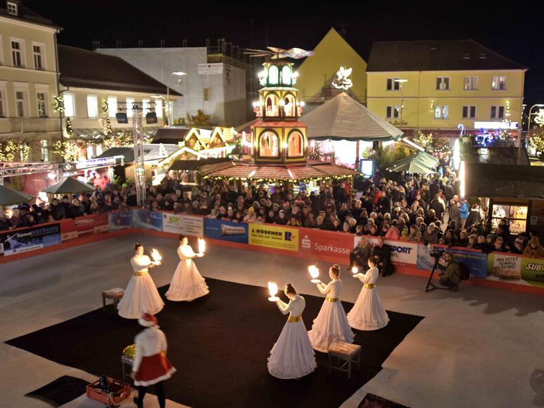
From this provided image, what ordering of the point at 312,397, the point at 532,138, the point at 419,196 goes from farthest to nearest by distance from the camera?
the point at 532,138 → the point at 419,196 → the point at 312,397

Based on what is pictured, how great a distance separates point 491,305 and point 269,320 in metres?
5.57

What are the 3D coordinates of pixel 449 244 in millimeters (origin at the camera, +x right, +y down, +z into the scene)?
(5089, 1159, 14626)

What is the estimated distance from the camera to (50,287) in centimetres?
1499

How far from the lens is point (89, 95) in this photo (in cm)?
3468

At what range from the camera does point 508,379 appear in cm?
903

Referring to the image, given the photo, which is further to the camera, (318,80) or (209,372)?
(318,80)

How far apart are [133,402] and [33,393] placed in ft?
5.78

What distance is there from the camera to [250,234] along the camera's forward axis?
18528mm

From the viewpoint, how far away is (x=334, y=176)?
728 inches

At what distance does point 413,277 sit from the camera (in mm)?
15252

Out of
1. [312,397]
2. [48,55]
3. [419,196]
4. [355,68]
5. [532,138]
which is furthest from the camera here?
[355,68]

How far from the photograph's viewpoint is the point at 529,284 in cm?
1342

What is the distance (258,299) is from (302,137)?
23.0ft

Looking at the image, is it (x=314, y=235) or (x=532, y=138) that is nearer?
(x=314, y=235)

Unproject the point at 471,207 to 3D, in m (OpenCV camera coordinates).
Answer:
(7.71, 0.15, 19.72)

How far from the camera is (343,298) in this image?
13.6 m

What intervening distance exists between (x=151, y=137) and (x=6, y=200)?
18.2 m

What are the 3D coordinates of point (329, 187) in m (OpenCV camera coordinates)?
(2.64, -0.74, 23.59)

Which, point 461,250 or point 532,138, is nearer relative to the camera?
point 461,250

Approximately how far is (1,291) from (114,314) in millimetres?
4038

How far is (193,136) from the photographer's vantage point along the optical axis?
2794 cm

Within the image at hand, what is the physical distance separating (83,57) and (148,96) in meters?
5.01
